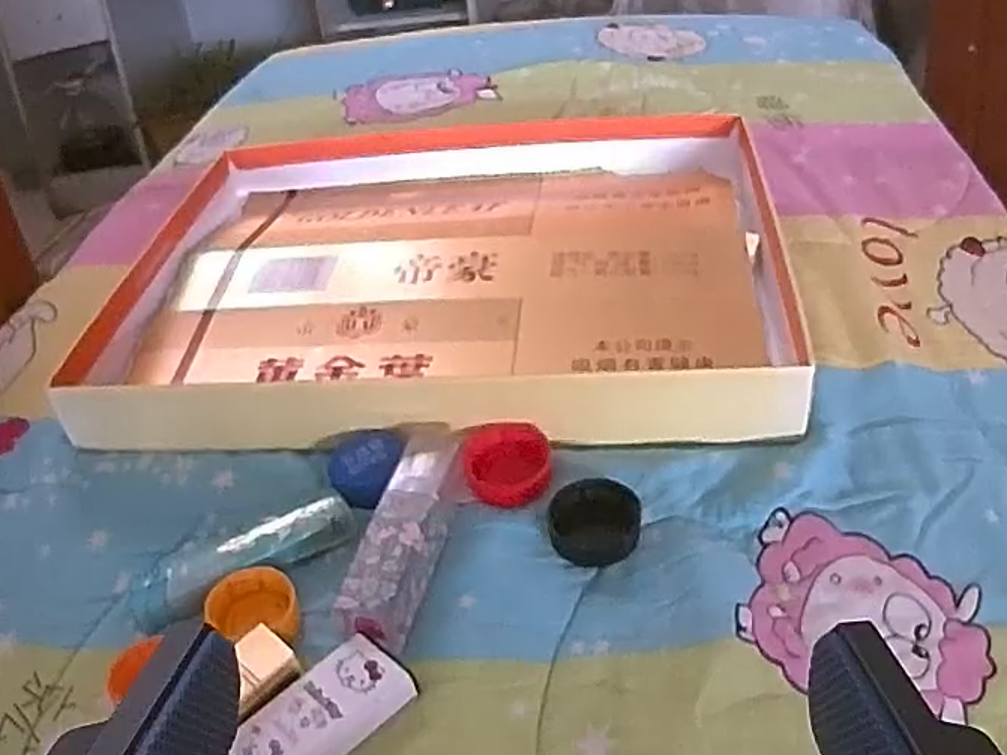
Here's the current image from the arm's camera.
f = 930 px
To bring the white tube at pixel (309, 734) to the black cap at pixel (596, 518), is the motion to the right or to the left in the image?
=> Right.
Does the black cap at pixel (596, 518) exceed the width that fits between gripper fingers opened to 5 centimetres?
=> No.
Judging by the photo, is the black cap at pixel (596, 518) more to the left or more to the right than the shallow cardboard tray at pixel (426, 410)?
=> Right.
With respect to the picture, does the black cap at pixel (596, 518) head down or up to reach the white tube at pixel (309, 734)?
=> Down.
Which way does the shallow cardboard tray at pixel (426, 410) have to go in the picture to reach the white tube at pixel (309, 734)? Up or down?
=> Down.
